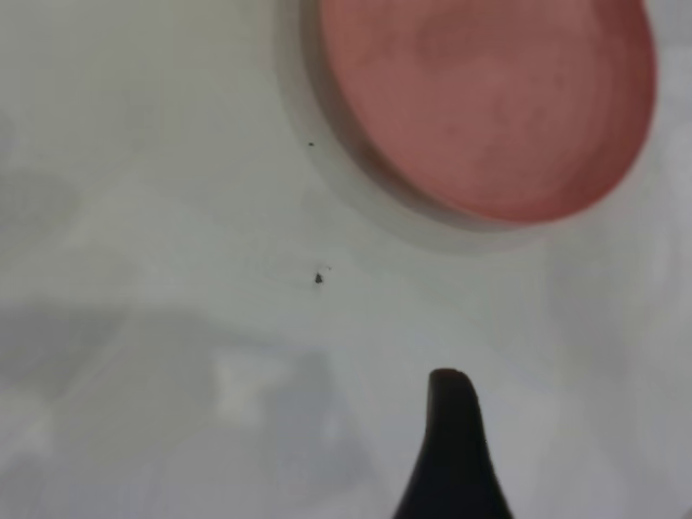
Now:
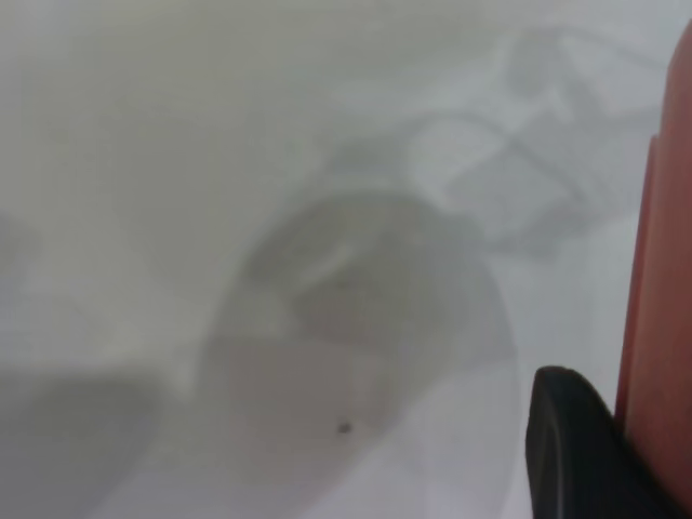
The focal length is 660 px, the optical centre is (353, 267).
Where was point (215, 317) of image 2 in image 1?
[182, 179]
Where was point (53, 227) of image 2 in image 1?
[13, 103]
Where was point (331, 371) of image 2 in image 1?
[302, 223]
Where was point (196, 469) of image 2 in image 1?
[182, 318]
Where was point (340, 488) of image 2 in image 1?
[320, 327]
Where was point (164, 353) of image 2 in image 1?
[138, 215]
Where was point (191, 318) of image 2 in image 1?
[159, 181]
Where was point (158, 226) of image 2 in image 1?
[114, 95]
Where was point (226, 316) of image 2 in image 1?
[193, 177]
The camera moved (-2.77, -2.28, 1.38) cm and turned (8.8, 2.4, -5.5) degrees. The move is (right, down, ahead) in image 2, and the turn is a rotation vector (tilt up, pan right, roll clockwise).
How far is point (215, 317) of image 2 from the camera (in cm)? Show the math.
Same point in image 1: (182, 179)
Lens distortion: small
With the camera's turn undone = (182, 179) rotated by (-8.8, -2.4, 5.5) degrees = (159, 263)
Parallax in x = 159 - 215 = -56 px
Pixels from centre = 159 - 353 = -194 px
Depth = (focal length * move right - pixels from centre * move ahead) / parallax = (660 * (-2.77) - (-194) * 1.38) / (-56) = (-1828.2 - (-267.72)) / (-56) = -1560.48 / (-56) = 27.9 cm
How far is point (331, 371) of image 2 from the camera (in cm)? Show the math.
Same point in image 1: (302, 223)
Lens distortion: small
With the camera's turn undone = (302, 223) rotated by (-8.8, -2.4, 5.5) degrees = (274, 318)
Parallax in x = 274 - 331 = -57 px
Pixels from centre = 274 - 353 = -79 px
Depth = (focal length * move right - pixels from centre * move ahead) / parallax = (660 * (-2.77) - (-79) * 1.38) / (-57) = (-1828.2 - (-109.02)) / (-57) = -1719.18 / (-57) = 30.2 cm
